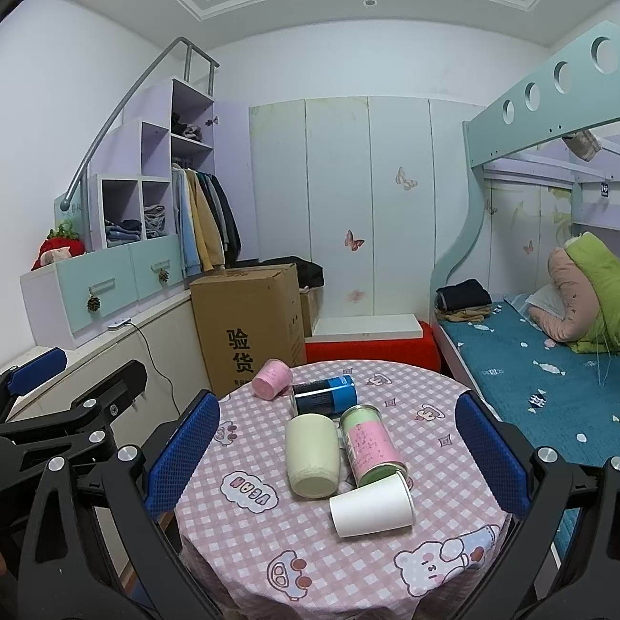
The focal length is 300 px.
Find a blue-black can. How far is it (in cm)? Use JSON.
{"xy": [324, 395], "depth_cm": 48.9}
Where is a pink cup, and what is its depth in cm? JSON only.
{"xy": [273, 378], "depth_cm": 56.8}
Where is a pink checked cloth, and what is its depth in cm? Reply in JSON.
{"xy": [250, 539], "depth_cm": 26.7}
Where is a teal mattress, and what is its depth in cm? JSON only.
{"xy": [574, 396], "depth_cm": 79.8}
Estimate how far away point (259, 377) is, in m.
0.563
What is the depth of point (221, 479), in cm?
36.5
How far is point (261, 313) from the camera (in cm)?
122.0
